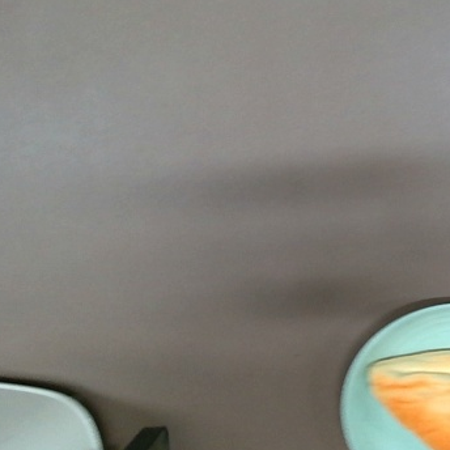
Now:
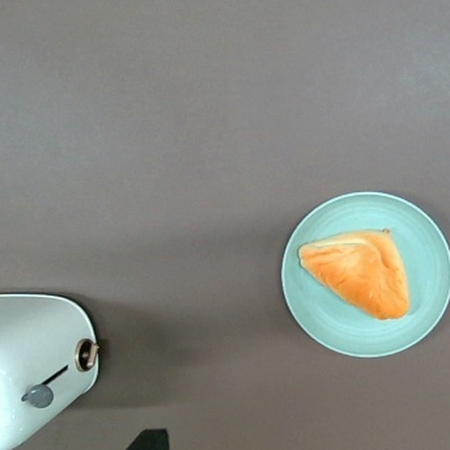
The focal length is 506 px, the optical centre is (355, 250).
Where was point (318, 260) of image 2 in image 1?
[397, 396]
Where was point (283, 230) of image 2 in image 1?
[347, 340]
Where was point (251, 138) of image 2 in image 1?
[310, 207]
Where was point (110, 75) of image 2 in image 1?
[120, 111]
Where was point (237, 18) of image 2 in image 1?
[296, 34]
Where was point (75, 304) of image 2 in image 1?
[75, 406]
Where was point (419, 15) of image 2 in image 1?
out of view
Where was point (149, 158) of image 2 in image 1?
[170, 227]
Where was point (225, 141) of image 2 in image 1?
[273, 211]
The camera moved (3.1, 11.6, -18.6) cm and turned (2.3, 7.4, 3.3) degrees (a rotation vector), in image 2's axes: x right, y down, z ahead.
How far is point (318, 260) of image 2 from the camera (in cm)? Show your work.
Same point in image 1: (397, 396)
Lens distortion: small
Without the rotation = (397, 396) rotated by (-2.3, -7.4, -3.3) degrees = (341, 417)
Disparity in y = 417 - 260 = 157 px
Pixels from centre = 417 - 250 = 167 px
Depth = (focal length × move down - pixels from centre × move ahead) / disparity = (506 × 11.6 - 167 × (-18.6)) / 157 = (5869.6 - (-3106.2)) / 157 = 8975.8 / 157 = 57.2 cm
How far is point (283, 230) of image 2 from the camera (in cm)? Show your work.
Same point in image 1: (347, 340)
Lens distortion: small
Without the rotation = (347, 340) rotated by (-2.3, -7.4, -3.3) degrees = (287, 364)
Disparity in y = 364 - 230 = 134 px
Pixels from centre = 364 - 250 = 114 px
Depth = (focal length × move down - pixels from centre × move ahead) / disparity = (506 × 11.6 - 114 × (-18.6)) / 134 = (5869.6 - (-2120.4)) / 134 = 7990 / 134 = 59.6 cm
